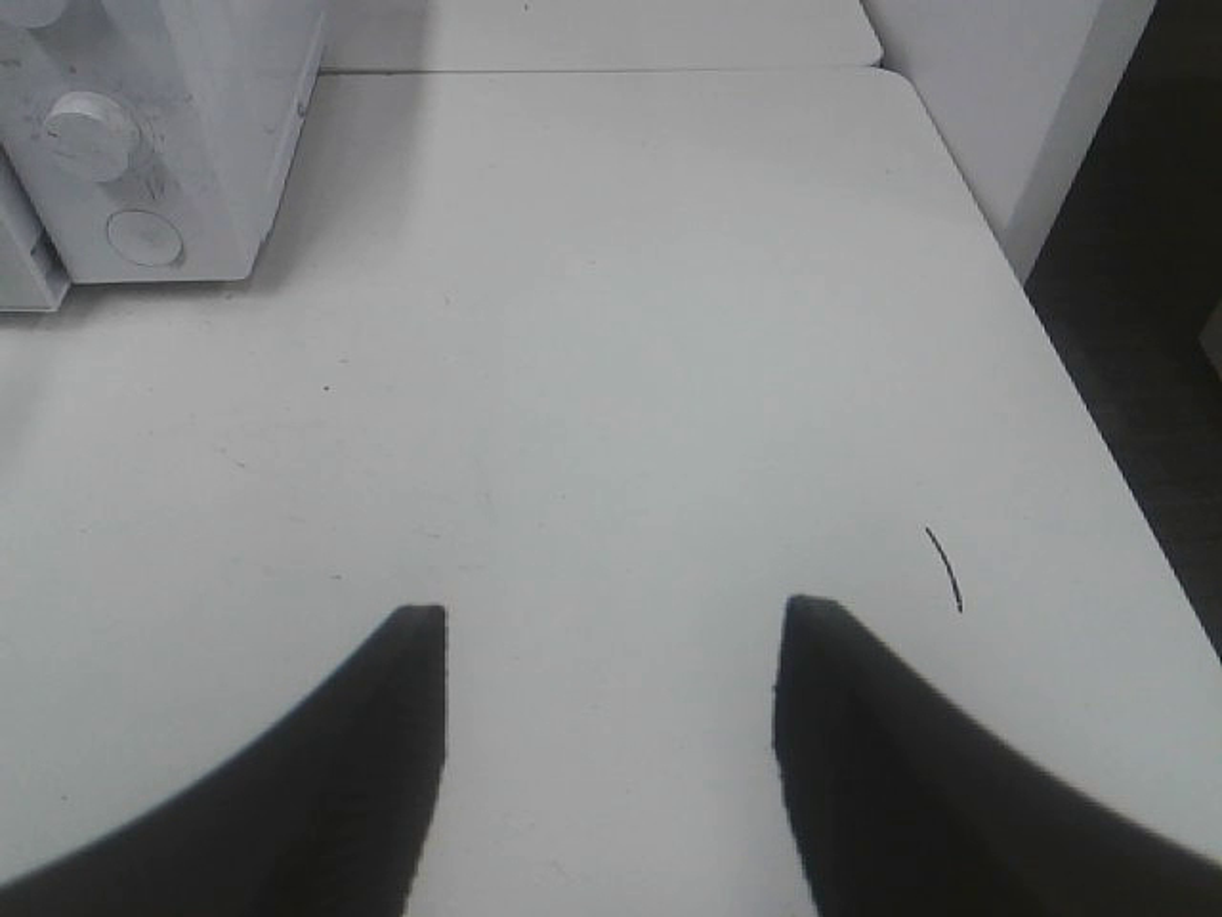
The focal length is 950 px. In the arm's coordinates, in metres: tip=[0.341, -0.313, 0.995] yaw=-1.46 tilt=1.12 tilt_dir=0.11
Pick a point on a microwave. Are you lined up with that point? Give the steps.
Microwave: pixel (172, 115)
Spot straight below the gripper: below the image
Offset right in the image ≈ -0.187 m
Offset up in the image ≈ 0.335 m
Image right, in the arm's axes = (cos(yaw), sin(yaw)) = (cos(-1.46), sin(-1.46)) = (0.111, -0.994)
Image up, in the arm's axes = (-sin(yaw), cos(yaw)) = (0.994, 0.111)
Move = offset right × image right + offset up × image up = -0.187 × (0.111, -0.994) + 0.335 × (0.994, 0.111) = (0.312, 0.223) m
Goal = tip + move = (0.341, -0.313) + (0.312, 0.223) = (0.653, -0.090) m
Distance to move = √(0.312² + 0.223²) = 0.384 m
Lined up (within 0.02 m)? 0.384 ≥ 0.02, so no
